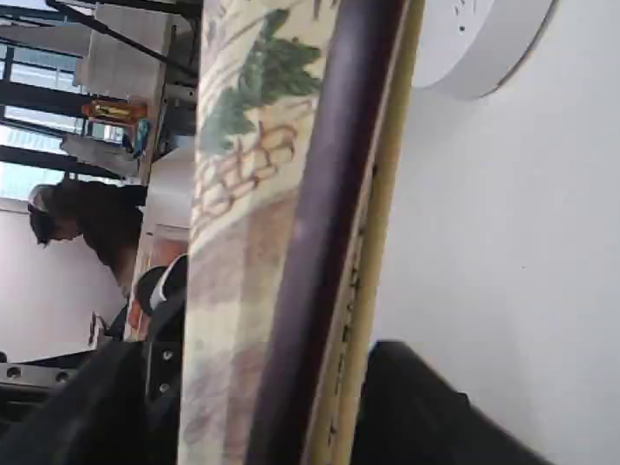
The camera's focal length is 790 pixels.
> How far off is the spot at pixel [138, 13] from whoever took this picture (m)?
around 2.543m
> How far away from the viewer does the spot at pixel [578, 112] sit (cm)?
around 35.4cm
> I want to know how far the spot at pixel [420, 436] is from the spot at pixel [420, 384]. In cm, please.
around 1.3cm
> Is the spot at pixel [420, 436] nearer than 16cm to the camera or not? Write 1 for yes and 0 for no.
1
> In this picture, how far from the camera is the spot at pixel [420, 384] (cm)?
around 10.0cm
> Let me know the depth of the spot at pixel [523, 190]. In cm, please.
around 38.9cm
